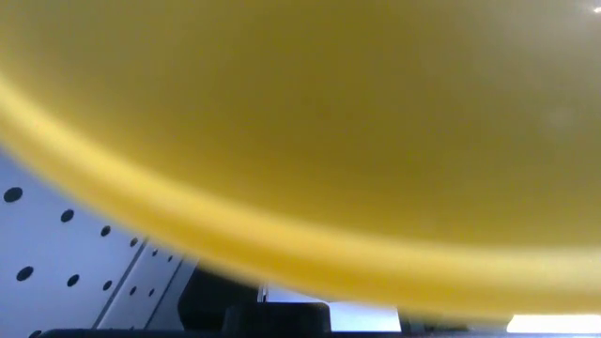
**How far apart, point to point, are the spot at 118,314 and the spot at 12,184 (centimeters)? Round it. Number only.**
11

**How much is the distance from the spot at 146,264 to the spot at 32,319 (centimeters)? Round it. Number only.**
6

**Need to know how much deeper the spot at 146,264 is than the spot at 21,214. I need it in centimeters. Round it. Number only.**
8

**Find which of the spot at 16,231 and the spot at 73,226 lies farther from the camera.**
spot at 73,226

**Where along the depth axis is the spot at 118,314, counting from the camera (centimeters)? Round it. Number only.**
18

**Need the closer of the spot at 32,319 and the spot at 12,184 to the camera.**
spot at 12,184

